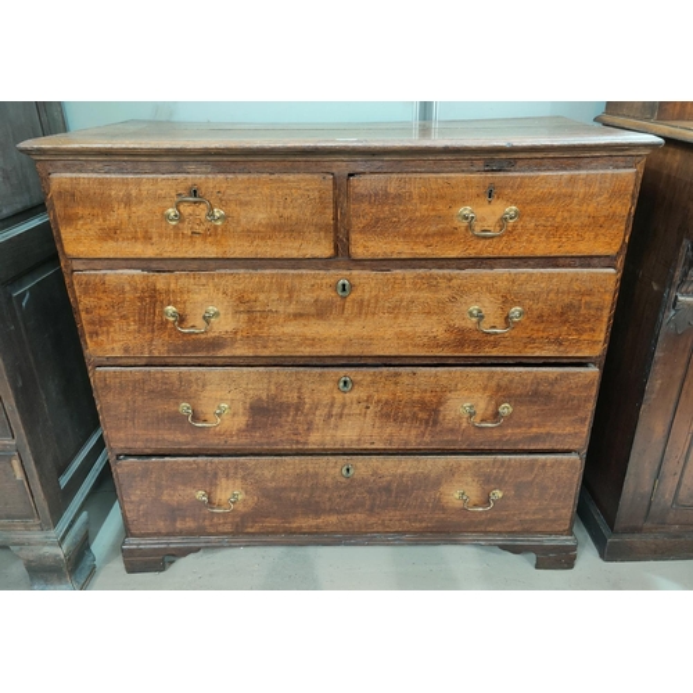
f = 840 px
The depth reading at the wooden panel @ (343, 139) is 1.38 m.
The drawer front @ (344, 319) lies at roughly 1.47 m from the camera.
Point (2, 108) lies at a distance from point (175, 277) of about 0.46 m.
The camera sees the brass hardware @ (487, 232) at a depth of 1.40 m.
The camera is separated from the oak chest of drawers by 1.47 m.
